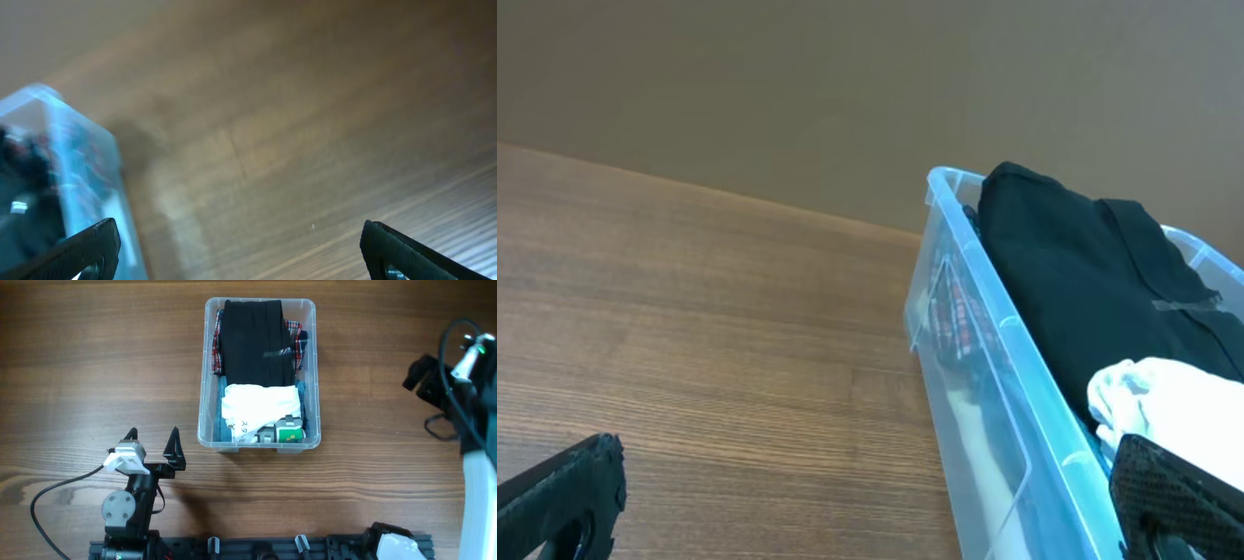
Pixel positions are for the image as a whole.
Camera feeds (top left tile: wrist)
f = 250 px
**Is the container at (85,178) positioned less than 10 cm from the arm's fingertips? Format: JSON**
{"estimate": false}

